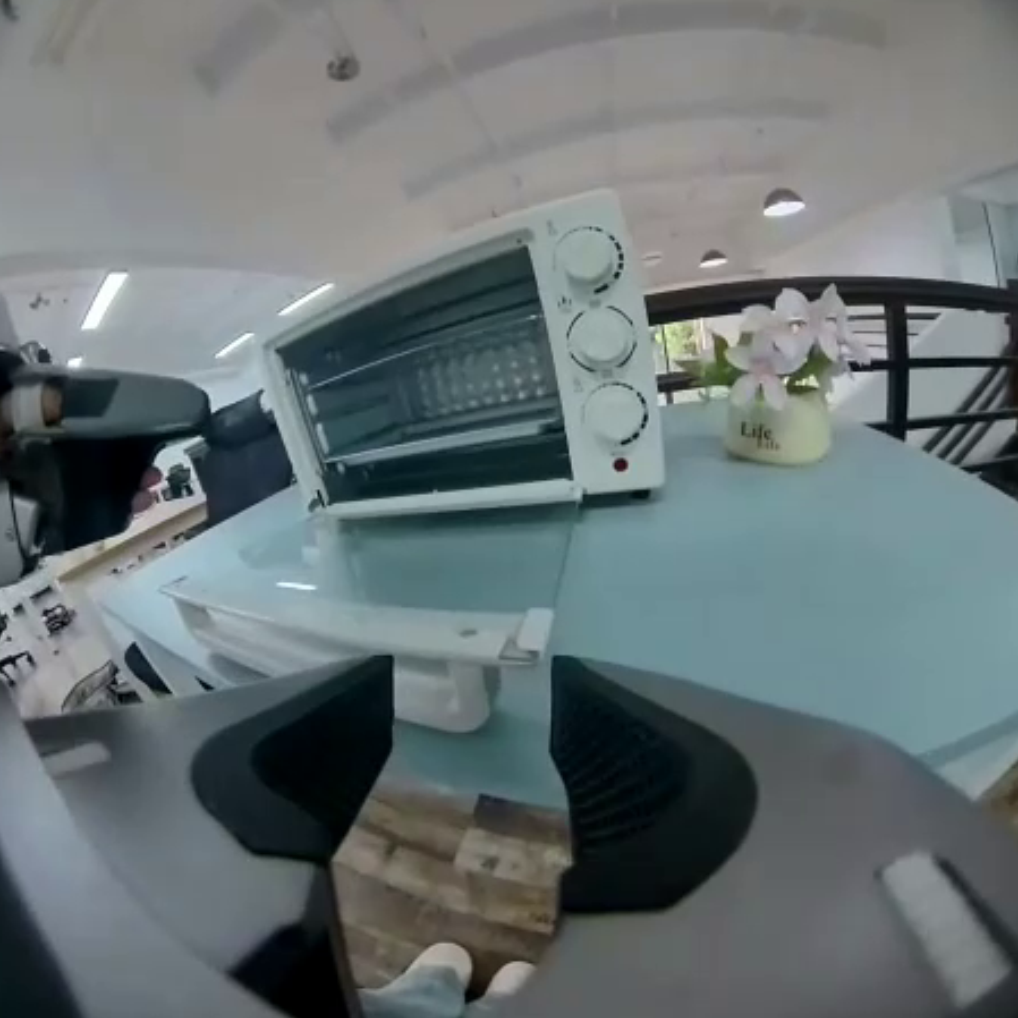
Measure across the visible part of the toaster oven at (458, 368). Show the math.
True size ≈ 24.5 cm
Opposite edges: (440, 249), (479, 507)
Size in the image = sqrt((479 - 440)^2 + (507 - 249)^2) = 261 px
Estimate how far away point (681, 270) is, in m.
4.407
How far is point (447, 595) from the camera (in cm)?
25.6
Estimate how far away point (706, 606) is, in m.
0.172
